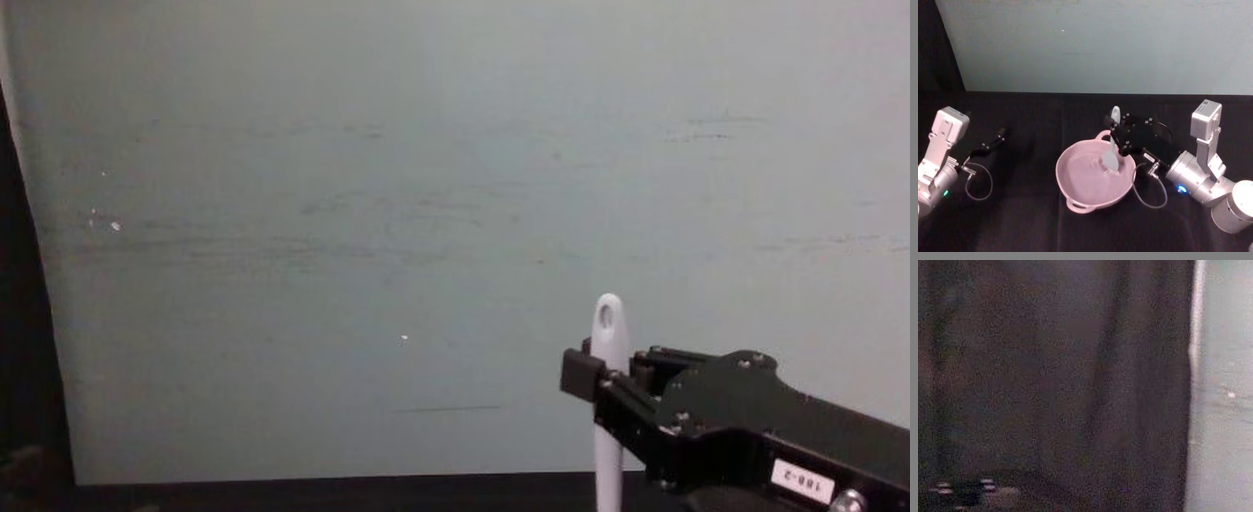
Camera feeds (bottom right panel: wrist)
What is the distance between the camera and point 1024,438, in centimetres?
93.8

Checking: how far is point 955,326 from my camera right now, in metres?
0.855

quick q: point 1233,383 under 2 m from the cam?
yes

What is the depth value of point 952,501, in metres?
0.428

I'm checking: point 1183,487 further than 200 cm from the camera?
no

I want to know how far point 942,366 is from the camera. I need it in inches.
33.8

